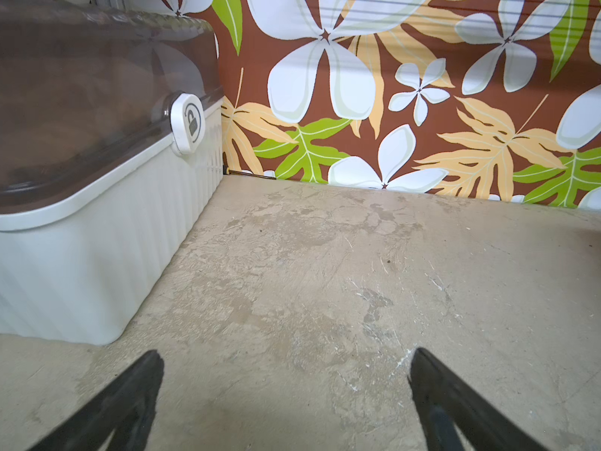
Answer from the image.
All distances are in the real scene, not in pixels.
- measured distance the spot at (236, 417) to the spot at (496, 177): 0.580 meters
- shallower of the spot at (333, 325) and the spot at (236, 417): the spot at (236, 417)
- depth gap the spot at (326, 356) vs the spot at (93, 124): 0.061 meters
